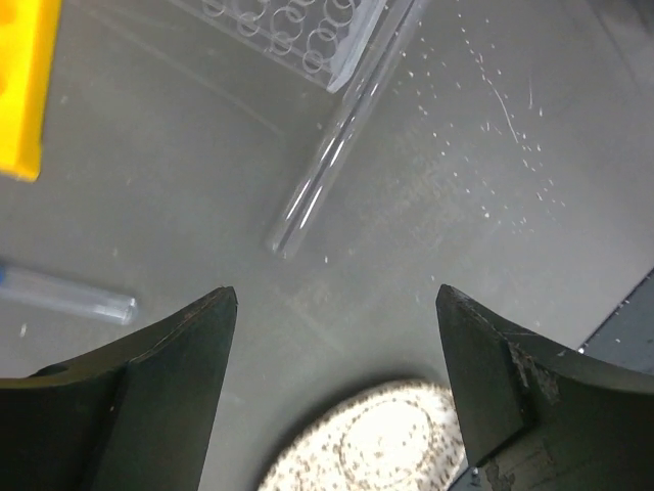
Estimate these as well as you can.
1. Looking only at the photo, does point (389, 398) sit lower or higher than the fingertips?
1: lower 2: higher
1: lower
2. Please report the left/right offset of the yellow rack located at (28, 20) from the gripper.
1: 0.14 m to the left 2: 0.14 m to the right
1: 0.14 m to the left
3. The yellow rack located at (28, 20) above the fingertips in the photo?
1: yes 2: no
1: yes
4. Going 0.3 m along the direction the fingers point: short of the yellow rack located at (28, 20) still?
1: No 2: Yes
1: No
